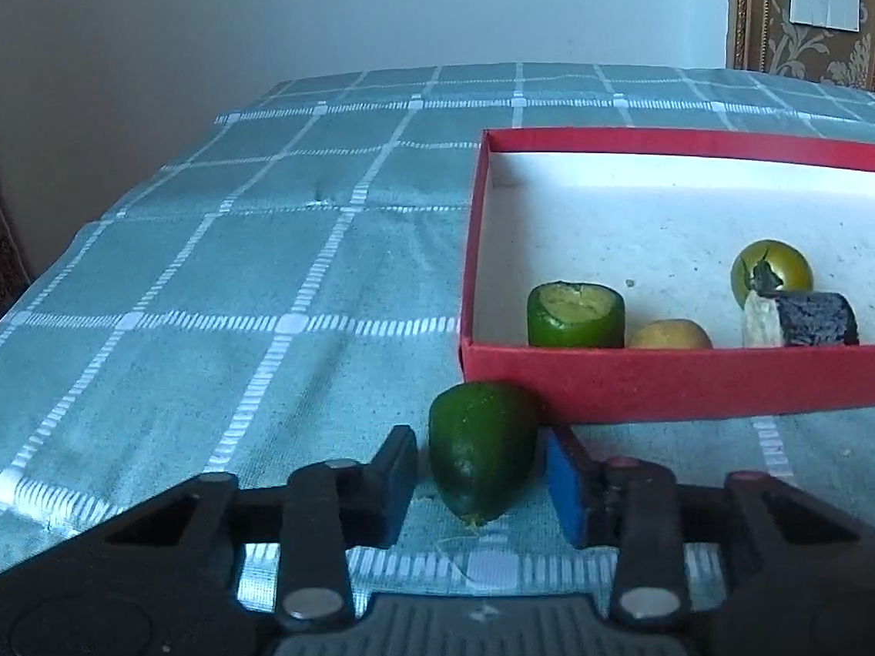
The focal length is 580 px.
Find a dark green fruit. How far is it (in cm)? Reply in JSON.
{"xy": [484, 424], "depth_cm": 14.7}
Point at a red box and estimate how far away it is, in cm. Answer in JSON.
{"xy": [565, 202], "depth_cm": 30.1}
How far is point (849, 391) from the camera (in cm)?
16.3
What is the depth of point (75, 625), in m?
0.046
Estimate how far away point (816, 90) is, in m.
0.554
